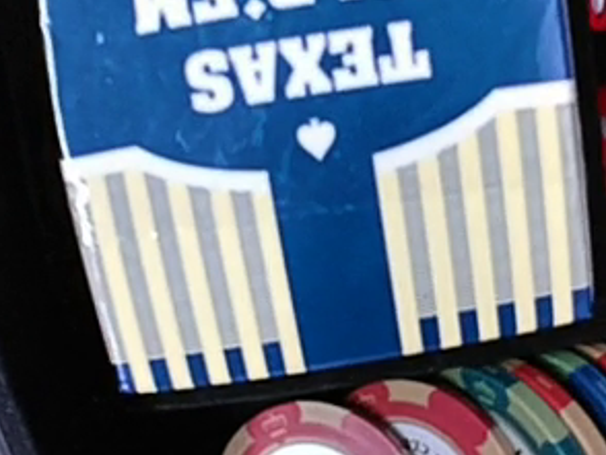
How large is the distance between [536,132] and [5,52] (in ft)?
0.22

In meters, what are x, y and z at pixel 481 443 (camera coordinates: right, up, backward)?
(0.024, -0.030, -0.090)

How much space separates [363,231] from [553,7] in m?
0.04

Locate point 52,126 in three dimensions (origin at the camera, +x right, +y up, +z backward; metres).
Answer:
(-0.033, 0.013, -0.086)

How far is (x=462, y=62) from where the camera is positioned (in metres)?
0.08

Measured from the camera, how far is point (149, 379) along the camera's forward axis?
0.09m

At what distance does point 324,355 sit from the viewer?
0.09m

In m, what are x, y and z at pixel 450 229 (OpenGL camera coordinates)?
(0.018, 0.000, -0.085)

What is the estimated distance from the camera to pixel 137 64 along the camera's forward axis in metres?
0.08

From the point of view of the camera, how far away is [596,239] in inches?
3.52

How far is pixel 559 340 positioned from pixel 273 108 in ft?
0.17

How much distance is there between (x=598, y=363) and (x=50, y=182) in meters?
0.08

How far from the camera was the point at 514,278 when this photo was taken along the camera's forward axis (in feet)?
0.28

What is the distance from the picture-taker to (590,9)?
3.50 inches

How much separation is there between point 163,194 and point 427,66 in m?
0.04

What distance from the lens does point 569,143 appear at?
0.268ft

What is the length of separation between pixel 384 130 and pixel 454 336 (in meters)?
0.03

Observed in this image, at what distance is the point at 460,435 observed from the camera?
0.300 ft
